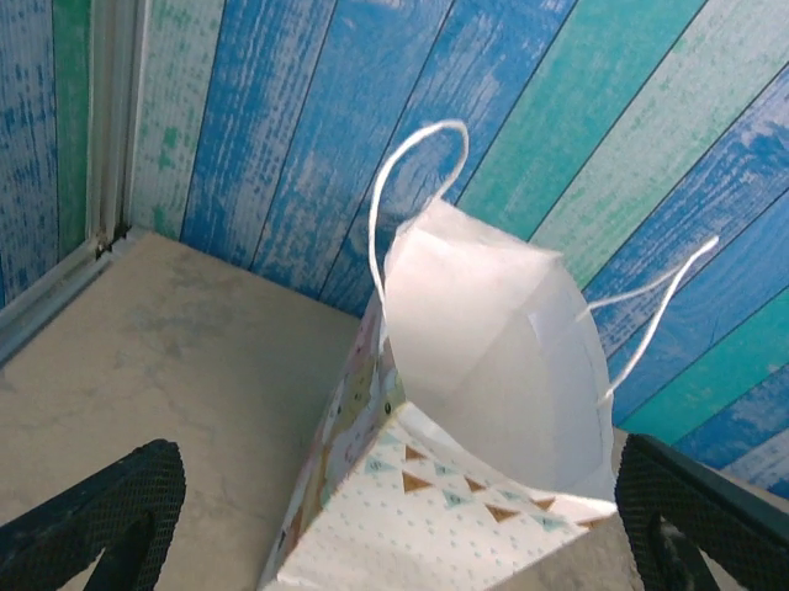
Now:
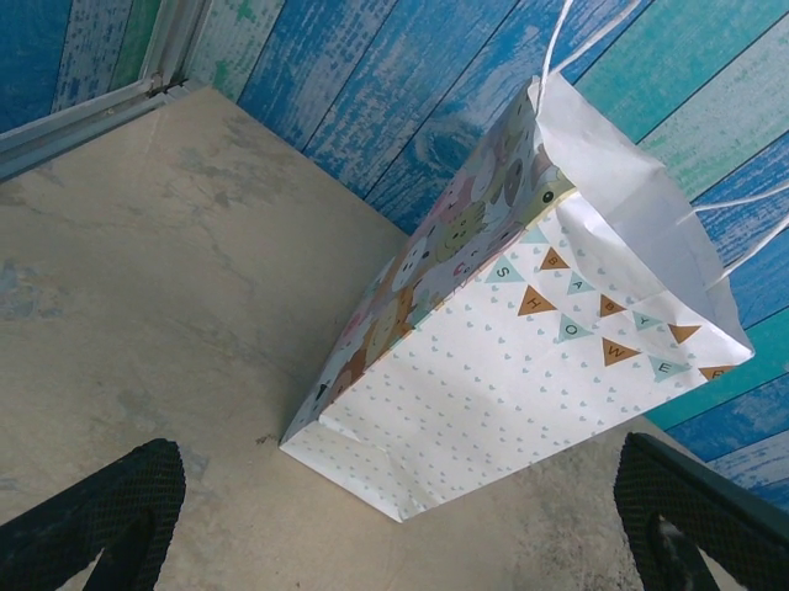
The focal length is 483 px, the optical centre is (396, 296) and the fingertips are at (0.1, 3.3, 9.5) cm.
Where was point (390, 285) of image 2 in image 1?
[323, 429]
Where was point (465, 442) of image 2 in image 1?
[409, 583]
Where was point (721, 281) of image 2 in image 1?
[609, 397]
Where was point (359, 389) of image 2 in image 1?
[300, 554]
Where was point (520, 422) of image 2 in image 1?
[447, 568]
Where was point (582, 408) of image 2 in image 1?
[494, 554]
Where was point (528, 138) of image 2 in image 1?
[378, 329]
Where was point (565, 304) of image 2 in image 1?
[440, 482]
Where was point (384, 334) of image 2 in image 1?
[311, 499]
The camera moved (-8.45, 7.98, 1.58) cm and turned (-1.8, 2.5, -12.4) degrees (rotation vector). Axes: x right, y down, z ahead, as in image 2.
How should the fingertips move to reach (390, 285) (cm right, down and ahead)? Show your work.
Match in image 1: (323, 429)
Lens distortion: small
Without the rotation = (323, 429) rotated by (1.8, -2.5, 12.4) degrees = (277, 393)
Shift in x = 277 - 390 = -113 px
Pixels from centre = 277 - 396 = -119 px
Depth = (focal length * move right - pixels from centre * move ahead) / shift = (483 * (-8.45) - (-119) * 1.58) / (-113) = (-4081.35 - (-188.02)) / (-113) = -3893.33 / (-113) = 34.5 cm
Right of the camera = (x - centre x) * depth / focal length = (390 - 396) * 34.5 / 483 = -0.4 cm
Down from the camera = (y - centre y) * depth / focal length = (285 - 296) * 34.5 / 483 = -0.8 cm
From the fingertips = (right, down, depth) - fingertips = (-0.4, -0.8, 34.5) - (0.1, 3.3, 9.5) = (-0.5, -4.1, 25.0) cm
Would closing now pinch that exact spot? no
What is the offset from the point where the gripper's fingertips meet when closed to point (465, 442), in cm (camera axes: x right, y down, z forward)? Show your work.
Match in image 1: (409, 583)
Lens distortion: small
Without the rotation = (409, 583) rotated by (1.8, -2.5, 12.4) degrees = (329, 558)
Shift in x = 329 - 465 = -136 px
Pixels from centre = 329 - 396 = -67 px
Depth = (focal length * move right - pixels from centre * move ahead) / shift = (483 * (-8.45) - (-67) * 1.58) / (-136) = (-4081.35 - (-105.86)) / (-136) = -3975.49 / (-136) = 29.2 cm
Right of the camera = (x - centre x) * depth / focal length = (465 - 396) * 29.2 / 483 = 4.2 cm
Down from the camera = (y - centre y) * depth / focal length = (442 - 296) * 29.2 / 483 = 8.8 cm
From the fingertips = (right, down, depth) - fingertips = (4.2, 8.8, 29.2) - (0.1, 3.3, 9.5) = (4.1, 5.5, 19.7) cm
Would closing now pinch that exact spot? no
